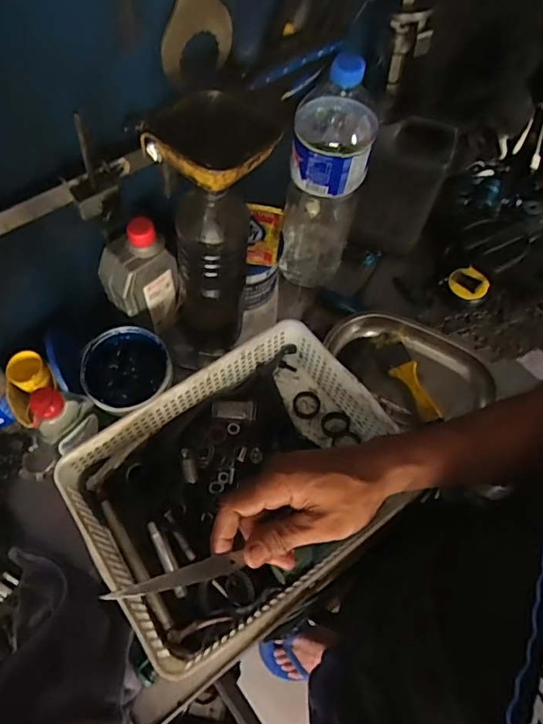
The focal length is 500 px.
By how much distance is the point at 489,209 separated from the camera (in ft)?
2.383

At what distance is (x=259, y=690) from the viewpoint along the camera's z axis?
3.923 feet

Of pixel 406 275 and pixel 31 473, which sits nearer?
pixel 31 473

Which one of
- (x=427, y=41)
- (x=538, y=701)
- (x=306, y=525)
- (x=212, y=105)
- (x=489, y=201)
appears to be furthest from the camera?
(x=489, y=201)

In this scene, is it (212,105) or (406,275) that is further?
(406,275)

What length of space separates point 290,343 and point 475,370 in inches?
9.00

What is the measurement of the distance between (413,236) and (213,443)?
42.0 centimetres

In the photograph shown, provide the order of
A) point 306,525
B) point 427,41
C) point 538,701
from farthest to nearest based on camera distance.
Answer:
point 427,41
point 306,525
point 538,701

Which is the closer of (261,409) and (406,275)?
(261,409)

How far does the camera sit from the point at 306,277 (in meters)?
0.715

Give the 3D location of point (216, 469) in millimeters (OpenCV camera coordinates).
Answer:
(-66, 128, 593)

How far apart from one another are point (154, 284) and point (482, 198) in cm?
47.5

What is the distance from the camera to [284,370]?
2.176ft

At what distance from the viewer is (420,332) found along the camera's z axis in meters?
0.674

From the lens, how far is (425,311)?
0.715 m

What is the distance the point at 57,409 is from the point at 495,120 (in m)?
0.676

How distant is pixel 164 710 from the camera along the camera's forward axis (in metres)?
0.485

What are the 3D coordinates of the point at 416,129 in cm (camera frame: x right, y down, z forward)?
(17.3, -28.1, 62.4)

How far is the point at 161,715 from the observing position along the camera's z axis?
48.4 centimetres

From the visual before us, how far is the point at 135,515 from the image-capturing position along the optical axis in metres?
0.544

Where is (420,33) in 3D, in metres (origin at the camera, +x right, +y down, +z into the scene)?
(0.162, -0.361, 0.571)

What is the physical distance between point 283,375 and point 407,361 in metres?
0.160

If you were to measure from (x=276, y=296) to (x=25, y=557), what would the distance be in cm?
45.1
